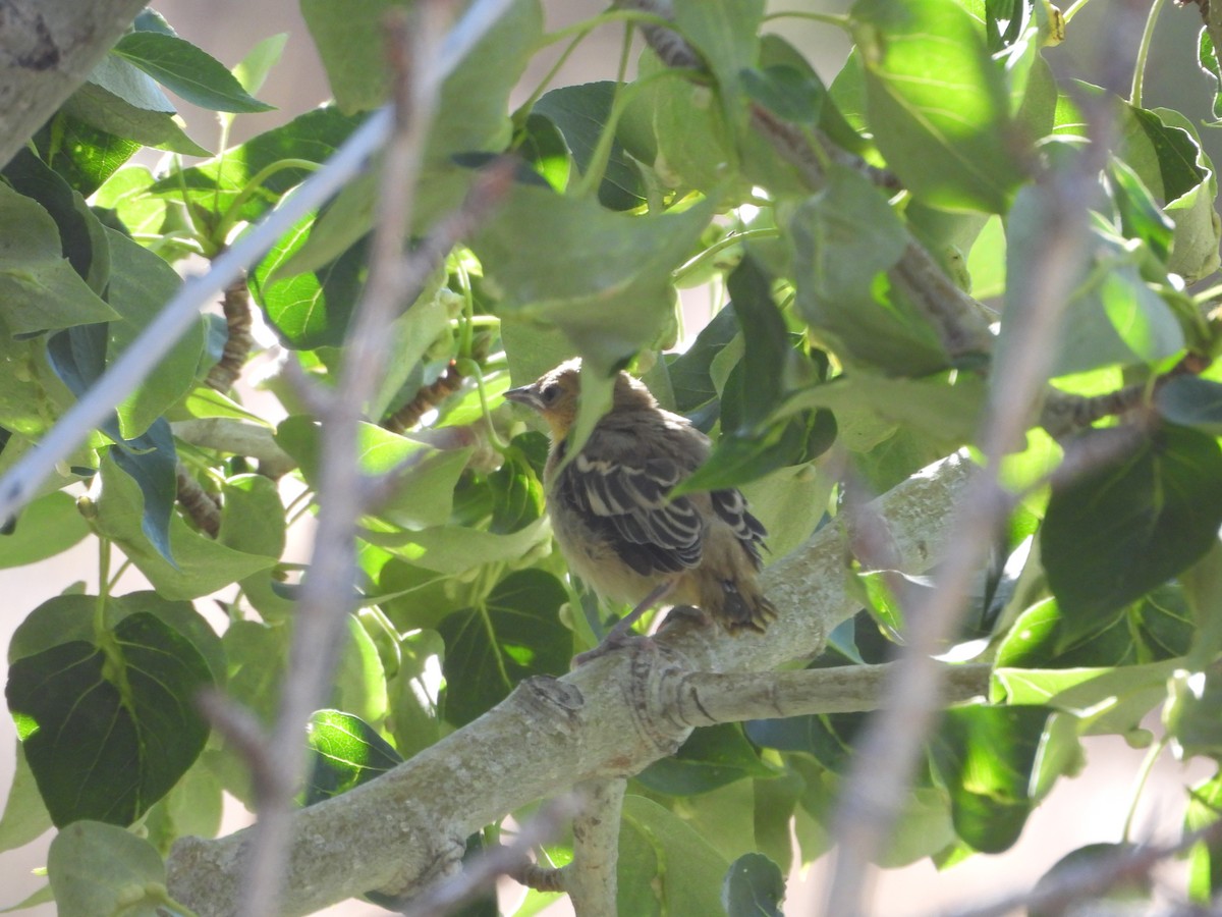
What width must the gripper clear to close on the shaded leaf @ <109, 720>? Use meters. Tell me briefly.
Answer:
From the image, the width of the shaded leaf @ <109, 720> is estimated at 0.072 meters.
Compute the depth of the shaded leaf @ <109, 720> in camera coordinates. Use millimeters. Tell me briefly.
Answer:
The distance between the lens and the shaded leaf @ <109, 720> is 667 millimeters.
